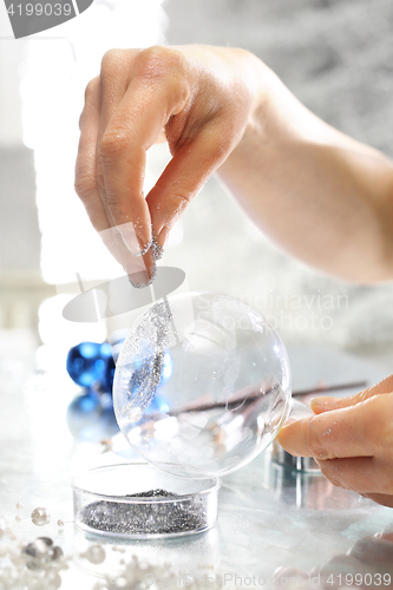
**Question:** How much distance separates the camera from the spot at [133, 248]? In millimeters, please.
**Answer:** 354 millimeters

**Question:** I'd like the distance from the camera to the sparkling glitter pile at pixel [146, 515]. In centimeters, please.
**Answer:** 34.2 centimeters

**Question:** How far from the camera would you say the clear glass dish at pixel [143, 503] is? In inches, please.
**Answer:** 13.4 inches

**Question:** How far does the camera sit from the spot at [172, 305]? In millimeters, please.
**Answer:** 358 millimeters

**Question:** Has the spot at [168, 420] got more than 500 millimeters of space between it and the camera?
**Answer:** no

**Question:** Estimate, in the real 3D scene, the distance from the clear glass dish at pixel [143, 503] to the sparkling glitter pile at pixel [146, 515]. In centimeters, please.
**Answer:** 0.6 centimeters

